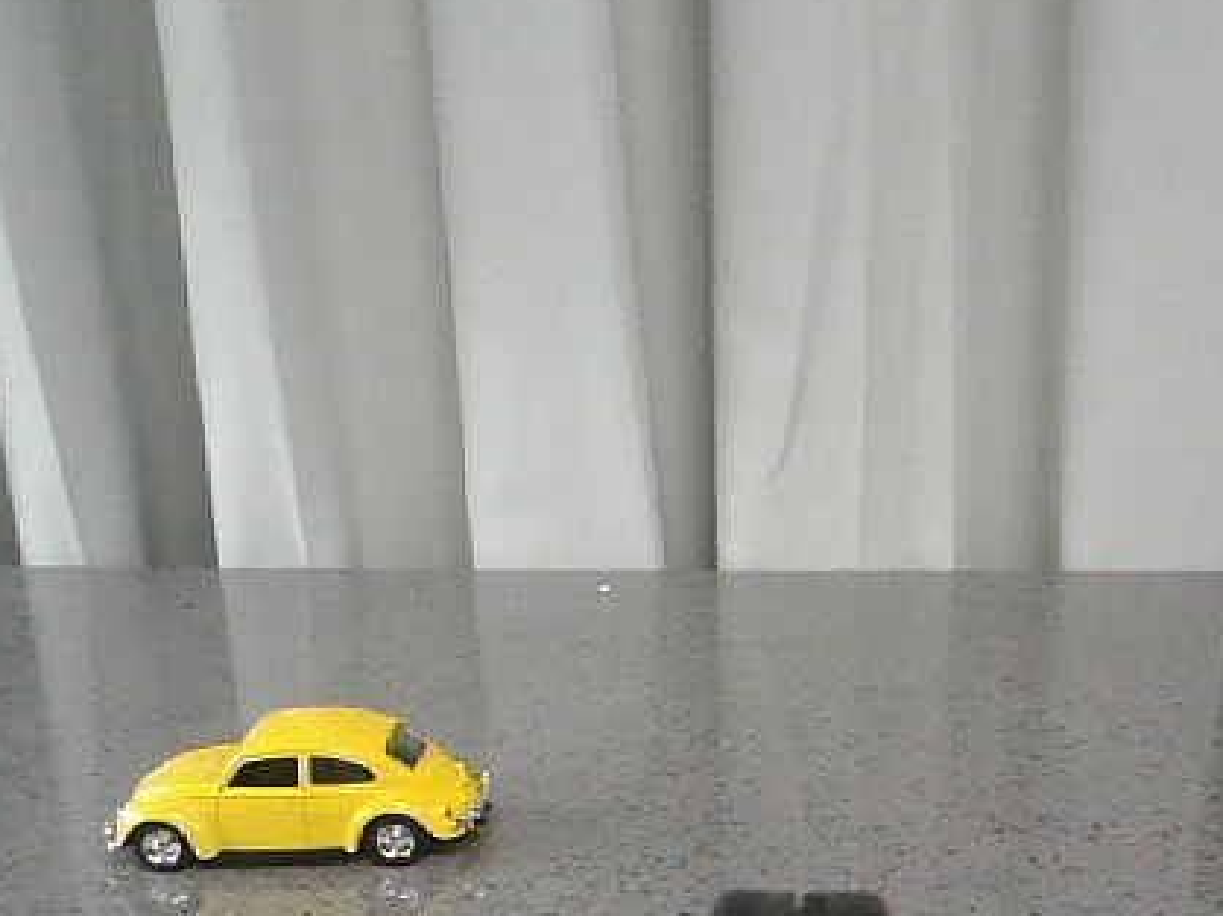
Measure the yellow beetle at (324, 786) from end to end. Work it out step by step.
Physical size ≈ 10.4 cm
Edges: (135, 789), (486, 785)
Size in pixels = √((486 − 135)² + (789 − 785)²) = 351 px
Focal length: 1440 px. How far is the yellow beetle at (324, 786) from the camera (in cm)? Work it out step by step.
Depth = focal length × physical size / size in pixels = 1440 × 10.4 / 351 = 42.7 cm
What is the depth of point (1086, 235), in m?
0.71
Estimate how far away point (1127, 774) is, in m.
0.51
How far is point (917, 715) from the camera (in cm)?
55.9
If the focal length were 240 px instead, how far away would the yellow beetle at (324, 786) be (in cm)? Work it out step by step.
Depth = focal length × physical size / size in pixels = 240 × 10.4 / 351 = 7.1 cm
